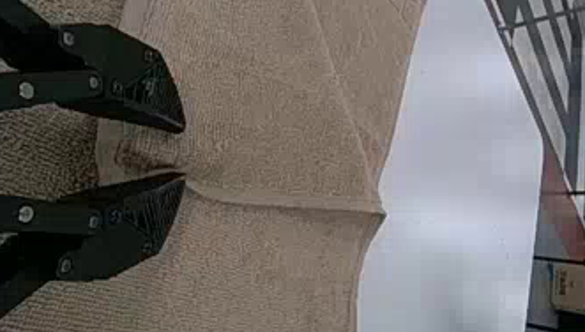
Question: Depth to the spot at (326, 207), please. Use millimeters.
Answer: 283 mm from the camera.

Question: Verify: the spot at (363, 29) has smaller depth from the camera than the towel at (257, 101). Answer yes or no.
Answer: No.

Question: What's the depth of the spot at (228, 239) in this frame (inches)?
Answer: 9.2 in, roughly.

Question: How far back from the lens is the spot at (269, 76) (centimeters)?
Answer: Roughly 25.2 cm from the viewpoint.

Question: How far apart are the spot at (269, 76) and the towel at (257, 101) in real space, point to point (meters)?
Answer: About 0.020 m apart.

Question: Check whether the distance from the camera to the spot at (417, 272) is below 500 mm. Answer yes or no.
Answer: Yes.

